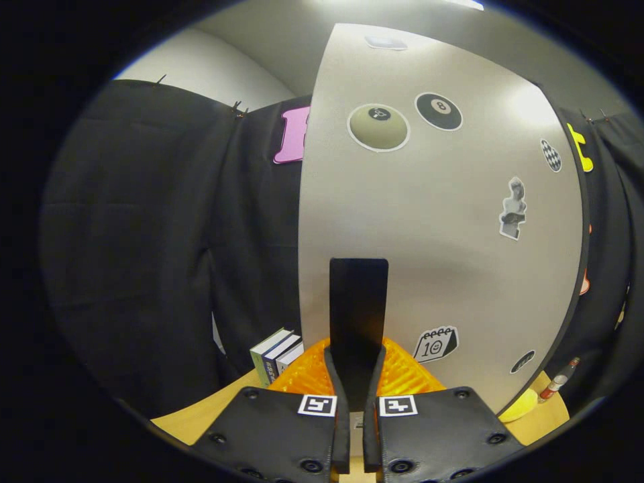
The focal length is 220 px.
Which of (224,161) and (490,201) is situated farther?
(224,161)

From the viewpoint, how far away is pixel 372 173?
14.6 cm

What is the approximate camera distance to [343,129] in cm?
14.4

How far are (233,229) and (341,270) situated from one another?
2.672 feet

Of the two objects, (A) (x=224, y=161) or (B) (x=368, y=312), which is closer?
(B) (x=368, y=312)

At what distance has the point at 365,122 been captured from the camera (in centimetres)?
14.4

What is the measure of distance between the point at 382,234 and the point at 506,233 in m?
0.120

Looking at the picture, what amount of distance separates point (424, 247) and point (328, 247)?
0.070 m

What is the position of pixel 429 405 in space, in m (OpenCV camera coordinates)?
(0.036, 0.071, 0.052)

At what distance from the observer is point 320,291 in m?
0.145

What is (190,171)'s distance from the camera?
2.583 feet

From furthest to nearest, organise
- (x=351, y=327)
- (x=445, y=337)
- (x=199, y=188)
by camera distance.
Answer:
(x=199, y=188) → (x=445, y=337) → (x=351, y=327)

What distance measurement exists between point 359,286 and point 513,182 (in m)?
0.183

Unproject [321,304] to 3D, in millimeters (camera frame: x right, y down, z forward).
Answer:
(-1, 49, 145)

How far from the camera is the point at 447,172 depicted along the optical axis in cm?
14.3

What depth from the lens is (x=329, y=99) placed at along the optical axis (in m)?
0.143

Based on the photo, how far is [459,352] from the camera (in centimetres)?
15.5

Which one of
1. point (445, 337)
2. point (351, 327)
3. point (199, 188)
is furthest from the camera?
point (199, 188)

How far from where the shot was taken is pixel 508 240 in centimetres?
14.4

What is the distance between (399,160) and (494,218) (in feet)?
0.329

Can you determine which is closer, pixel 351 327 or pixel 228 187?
pixel 351 327

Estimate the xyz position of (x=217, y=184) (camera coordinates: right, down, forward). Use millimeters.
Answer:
(-488, -296, 902)

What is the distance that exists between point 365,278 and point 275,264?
0.672 metres
